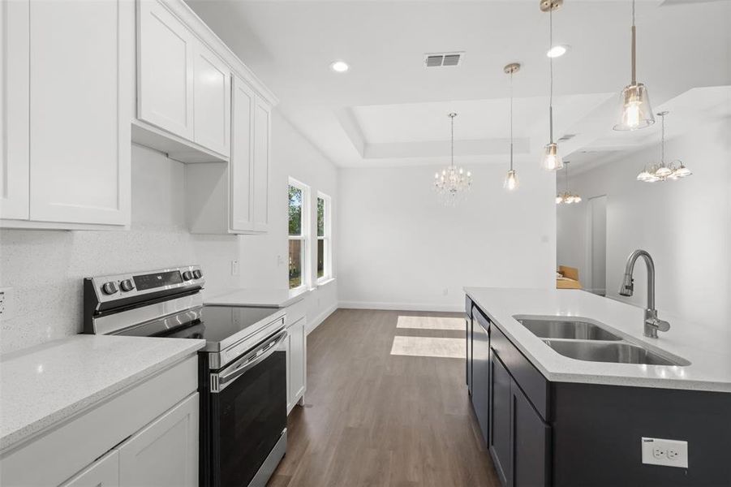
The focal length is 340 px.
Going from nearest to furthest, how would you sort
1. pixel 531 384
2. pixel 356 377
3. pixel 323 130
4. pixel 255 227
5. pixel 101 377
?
1. pixel 101 377
2. pixel 531 384
3. pixel 255 227
4. pixel 356 377
5. pixel 323 130

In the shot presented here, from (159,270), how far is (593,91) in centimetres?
374

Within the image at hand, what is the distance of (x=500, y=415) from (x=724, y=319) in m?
5.14

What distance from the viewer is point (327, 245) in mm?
6312

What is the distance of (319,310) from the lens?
544cm

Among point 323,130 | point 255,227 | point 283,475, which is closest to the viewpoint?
point 283,475

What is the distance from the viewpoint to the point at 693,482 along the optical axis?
1.07m

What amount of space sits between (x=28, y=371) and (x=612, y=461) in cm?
190

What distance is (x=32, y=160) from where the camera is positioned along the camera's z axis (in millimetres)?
1062

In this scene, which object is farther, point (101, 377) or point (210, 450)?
point (210, 450)

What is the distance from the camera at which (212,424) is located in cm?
142

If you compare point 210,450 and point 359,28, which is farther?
point 359,28

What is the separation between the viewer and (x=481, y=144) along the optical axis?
18.8ft

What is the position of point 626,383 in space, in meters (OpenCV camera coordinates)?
(0.83, 0.45, 1.09)

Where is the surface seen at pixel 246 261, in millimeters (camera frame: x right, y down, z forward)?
(-1058, 162, 3053)

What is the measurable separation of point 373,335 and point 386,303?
1.85 m

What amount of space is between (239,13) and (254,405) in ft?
7.25

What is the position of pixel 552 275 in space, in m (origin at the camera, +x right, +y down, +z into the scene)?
(3.39, 0.58, 6.22)

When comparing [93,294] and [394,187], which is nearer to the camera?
[93,294]

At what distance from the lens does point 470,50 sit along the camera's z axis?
95.0 inches

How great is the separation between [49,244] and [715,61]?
4.41 metres

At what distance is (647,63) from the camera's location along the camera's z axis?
267 centimetres

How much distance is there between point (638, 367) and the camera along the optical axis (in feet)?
3.84
